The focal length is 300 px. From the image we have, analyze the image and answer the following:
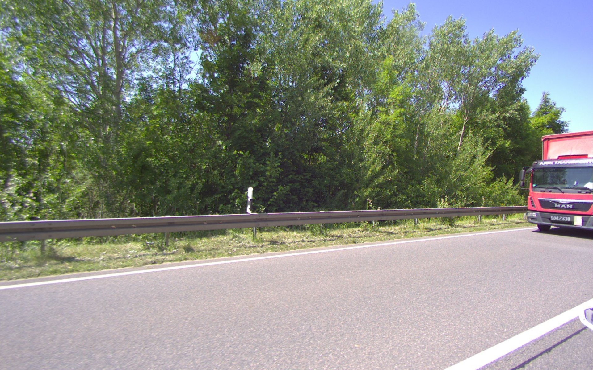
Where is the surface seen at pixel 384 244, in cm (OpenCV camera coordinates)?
(215, 137, 764)

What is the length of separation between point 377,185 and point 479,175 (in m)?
9.72

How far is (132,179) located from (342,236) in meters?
6.07

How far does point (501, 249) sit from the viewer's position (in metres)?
7.23

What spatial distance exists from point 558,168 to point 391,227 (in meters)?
7.91

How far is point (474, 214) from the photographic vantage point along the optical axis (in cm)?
1263

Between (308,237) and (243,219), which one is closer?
(243,219)

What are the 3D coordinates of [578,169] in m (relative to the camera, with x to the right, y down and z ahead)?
(10.85, -0.67, 11.77)

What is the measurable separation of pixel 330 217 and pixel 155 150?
586cm

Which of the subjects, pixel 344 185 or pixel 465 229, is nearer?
pixel 465 229

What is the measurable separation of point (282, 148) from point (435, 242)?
604cm

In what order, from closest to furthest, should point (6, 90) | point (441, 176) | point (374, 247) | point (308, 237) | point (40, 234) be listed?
point (40, 234), point (374, 247), point (308, 237), point (6, 90), point (441, 176)

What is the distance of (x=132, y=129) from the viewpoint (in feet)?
29.0

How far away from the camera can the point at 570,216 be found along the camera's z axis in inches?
427

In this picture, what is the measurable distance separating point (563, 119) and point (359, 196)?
959 inches

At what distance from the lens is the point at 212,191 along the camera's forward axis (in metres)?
10.8

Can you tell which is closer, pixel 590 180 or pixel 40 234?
pixel 40 234

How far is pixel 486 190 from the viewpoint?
18.4m

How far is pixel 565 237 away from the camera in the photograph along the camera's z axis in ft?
30.9

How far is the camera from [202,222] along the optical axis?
6.39 metres

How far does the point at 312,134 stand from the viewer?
13.7 metres

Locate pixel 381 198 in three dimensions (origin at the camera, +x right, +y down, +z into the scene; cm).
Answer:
(359, 46, 1317)

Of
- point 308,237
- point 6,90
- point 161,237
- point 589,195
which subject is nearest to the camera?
point 161,237
